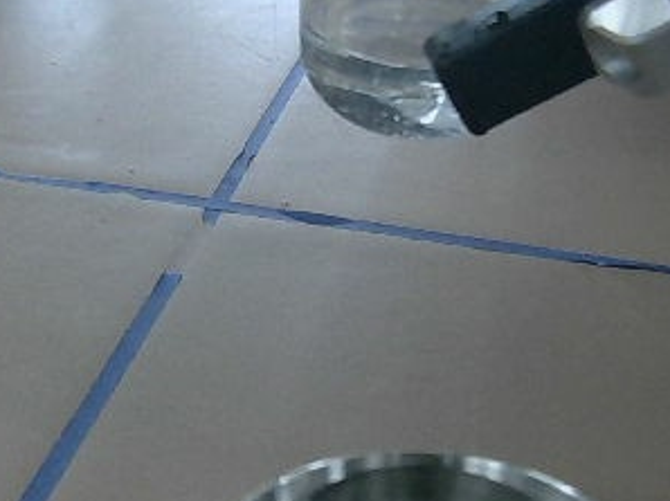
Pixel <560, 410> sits 45.0 centimetres from the camera.
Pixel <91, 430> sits 42.6 centimetres from the camera.
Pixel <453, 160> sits 64.3 centimetres from the camera.
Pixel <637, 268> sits 54.8 centimetres from the camera.
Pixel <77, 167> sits 61.6 centimetres from the camera.
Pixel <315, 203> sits 59.3 centimetres from the camera.
